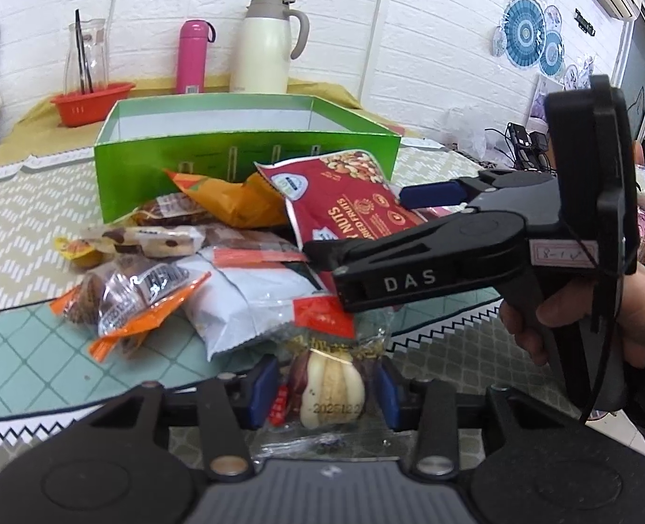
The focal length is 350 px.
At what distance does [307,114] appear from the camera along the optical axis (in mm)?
487

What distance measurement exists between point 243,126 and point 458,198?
0.33 metres

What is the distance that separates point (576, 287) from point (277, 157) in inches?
9.58

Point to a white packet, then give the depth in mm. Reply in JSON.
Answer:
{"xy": [248, 299], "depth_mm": 167}

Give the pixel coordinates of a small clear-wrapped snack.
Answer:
[330, 384]

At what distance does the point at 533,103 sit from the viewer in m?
1.22

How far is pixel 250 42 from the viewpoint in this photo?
2.074ft

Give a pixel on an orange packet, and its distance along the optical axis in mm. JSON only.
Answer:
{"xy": [228, 195], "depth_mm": 220}

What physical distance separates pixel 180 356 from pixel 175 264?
0.05 m

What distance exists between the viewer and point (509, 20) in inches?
36.65

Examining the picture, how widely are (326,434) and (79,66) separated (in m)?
0.73

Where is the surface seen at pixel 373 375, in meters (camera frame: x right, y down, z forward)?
(0.020, 0.044, 0.131)

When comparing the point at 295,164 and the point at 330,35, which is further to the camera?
the point at 330,35

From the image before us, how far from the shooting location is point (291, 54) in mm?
647

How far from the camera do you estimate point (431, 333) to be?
0.673 ft

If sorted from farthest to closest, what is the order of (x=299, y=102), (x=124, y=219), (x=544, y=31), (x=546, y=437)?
(x=544, y=31) > (x=299, y=102) > (x=124, y=219) > (x=546, y=437)

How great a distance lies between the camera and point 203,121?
42.6 centimetres

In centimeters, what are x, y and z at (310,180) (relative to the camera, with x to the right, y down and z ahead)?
(-0.9, -5.8, 24.6)

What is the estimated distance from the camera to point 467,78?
1.02 meters

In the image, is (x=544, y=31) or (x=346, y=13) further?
(x=544, y=31)
